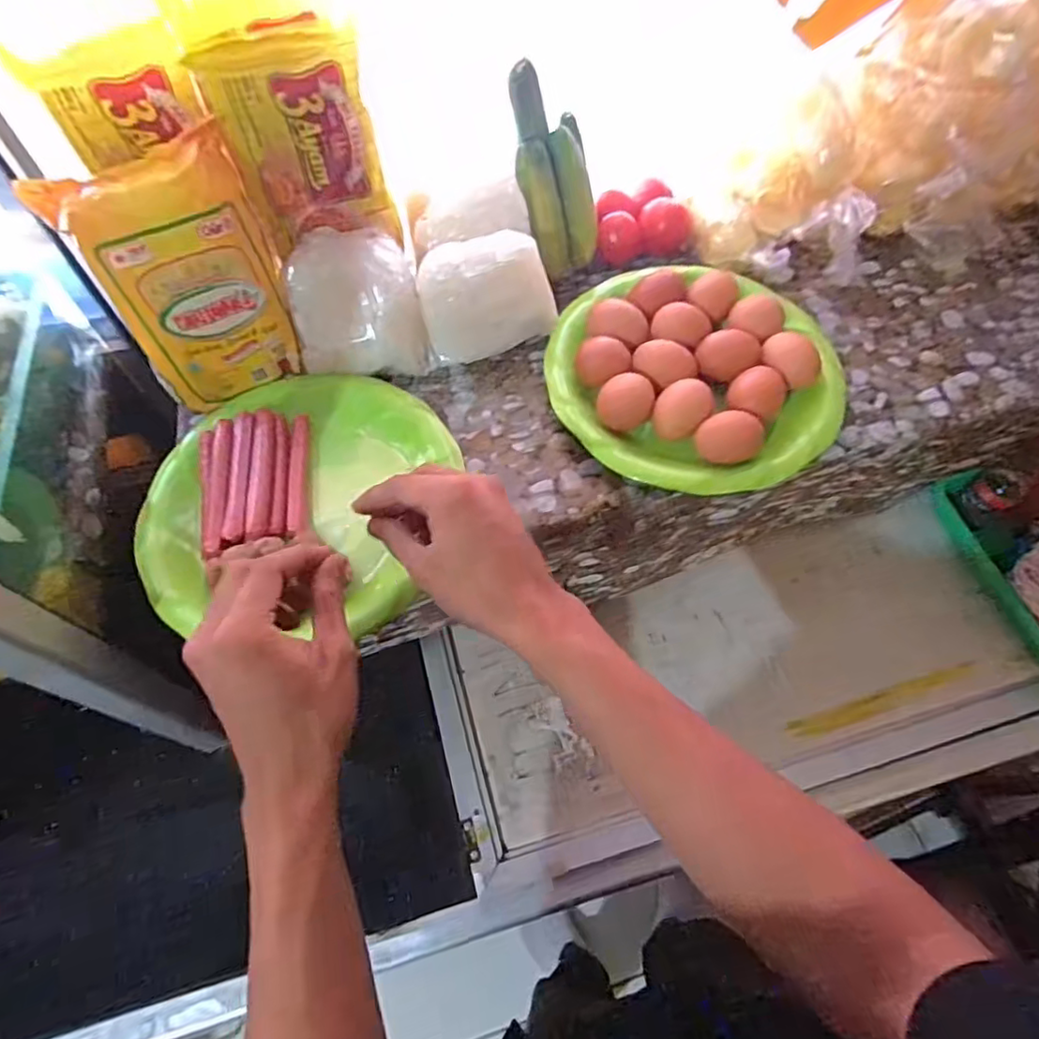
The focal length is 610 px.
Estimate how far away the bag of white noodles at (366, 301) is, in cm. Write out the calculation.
Edges: (360, 229), (360, 375)
Actual span ≈ 12.1 cm
Apparent span = 375 - 229 = 146 px
Distance = focal length × actual span / apparent span = 610 × 12.1 / 146 = 50.6 cm
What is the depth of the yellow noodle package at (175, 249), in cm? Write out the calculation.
Edges: (117, 168), (218, 407)
Actual span ≈ 20.1 cm
Apparent span = √((218 - 117)² + (407 - 168)²) = 259 px
Distance = focal length × actual span / apparent span = 610 × 20.1 / 259 = 47.3 cm
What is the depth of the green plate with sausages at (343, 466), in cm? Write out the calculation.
Edges: (159, 468), (462, 468)
Actual span ≈ 24.0 cm
Apparent span = 462 - 159 = 303 px
Distance = focal length × actual span / apparent span = 610 × 24.0 / 303 = 48.3 cm
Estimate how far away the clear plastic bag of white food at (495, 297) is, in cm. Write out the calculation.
Edges: (421, 313), (548, 279)
Actual span ≈ 11.1 cm
Apparent span = √((548 - 421)² + (313 - 279)²) = 131 px
Distance = focal length × actual span / apparent span = 610 × 11.1 / 131 = 51.7 cm
